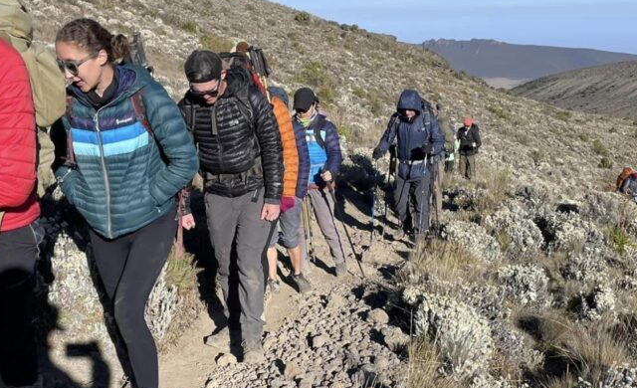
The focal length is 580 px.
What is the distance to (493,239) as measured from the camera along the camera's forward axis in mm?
7246

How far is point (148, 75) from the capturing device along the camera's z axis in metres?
3.22

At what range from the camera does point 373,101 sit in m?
18.7

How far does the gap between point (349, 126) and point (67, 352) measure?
436 inches

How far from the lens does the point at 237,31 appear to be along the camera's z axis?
2436 centimetres

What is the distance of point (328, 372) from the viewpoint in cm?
409

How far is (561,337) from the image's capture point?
4.93 metres

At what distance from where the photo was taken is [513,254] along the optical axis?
7210 millimetres

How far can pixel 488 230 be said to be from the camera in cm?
802

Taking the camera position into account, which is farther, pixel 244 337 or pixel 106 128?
pixel 244 337

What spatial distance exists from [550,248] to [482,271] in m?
2.08

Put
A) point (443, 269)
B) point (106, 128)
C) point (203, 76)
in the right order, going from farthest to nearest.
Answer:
1. point (443, 269)
2. point (203, 76)
3. point (106, 128)

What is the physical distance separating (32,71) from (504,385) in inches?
138

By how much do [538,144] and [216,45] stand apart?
42.5 ft

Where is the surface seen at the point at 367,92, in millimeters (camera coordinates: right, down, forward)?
(1696, -3492, 19923)

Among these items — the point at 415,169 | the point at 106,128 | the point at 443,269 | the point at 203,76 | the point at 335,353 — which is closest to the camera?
the point at 106,128

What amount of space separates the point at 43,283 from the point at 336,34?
2903 cm

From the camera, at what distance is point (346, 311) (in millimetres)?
5175

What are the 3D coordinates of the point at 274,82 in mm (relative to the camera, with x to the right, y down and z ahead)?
(-1282, -3242, 16865)

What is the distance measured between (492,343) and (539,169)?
14.3 metres

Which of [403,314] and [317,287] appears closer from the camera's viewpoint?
[403,314]

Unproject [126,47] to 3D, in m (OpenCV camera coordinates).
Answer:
(-1.07, -0.82, 3.26)

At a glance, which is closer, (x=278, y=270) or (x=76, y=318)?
(x=76, y=318)
